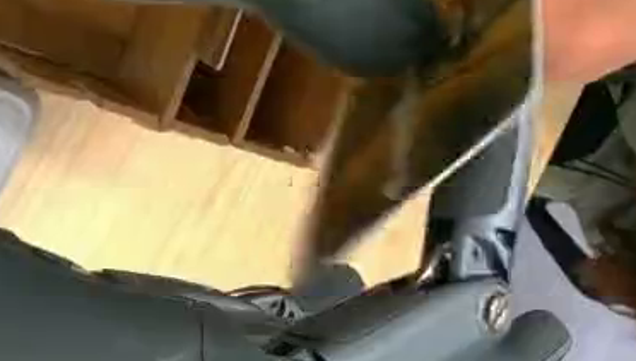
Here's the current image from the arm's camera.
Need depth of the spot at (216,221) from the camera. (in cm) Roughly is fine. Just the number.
46
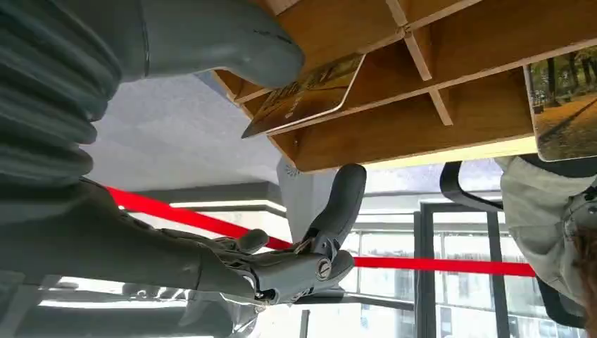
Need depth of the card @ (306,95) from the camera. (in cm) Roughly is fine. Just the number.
13
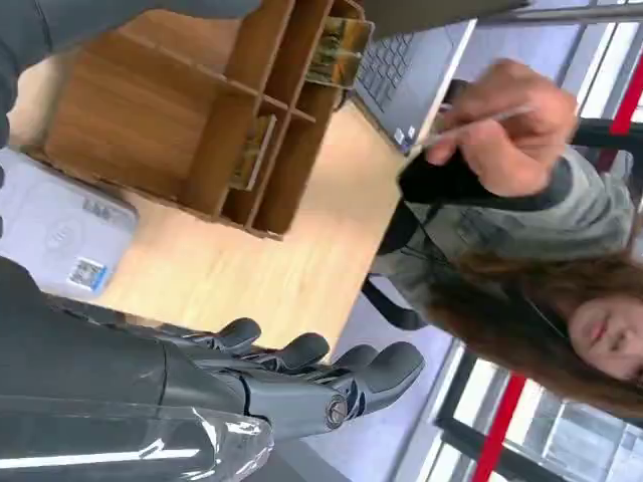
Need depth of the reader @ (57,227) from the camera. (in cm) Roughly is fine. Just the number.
32
